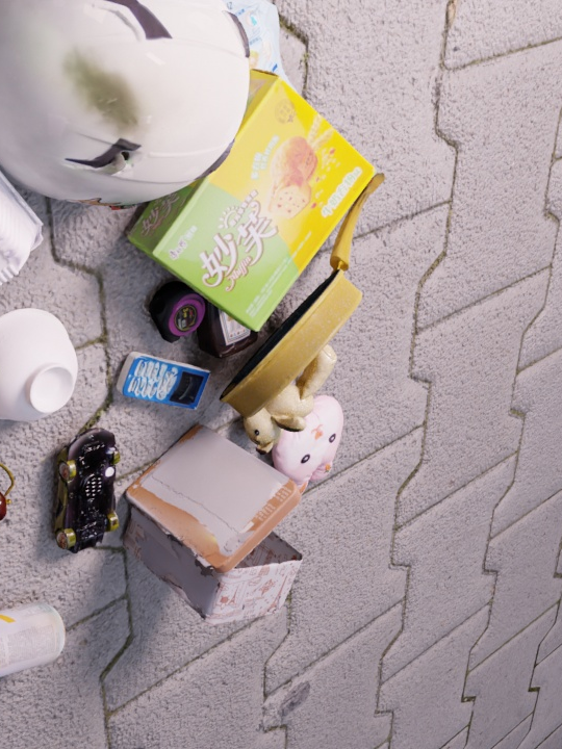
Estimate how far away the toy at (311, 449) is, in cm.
126.9
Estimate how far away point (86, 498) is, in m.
1.020
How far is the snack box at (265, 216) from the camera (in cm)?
95.6
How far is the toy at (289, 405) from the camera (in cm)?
115.7
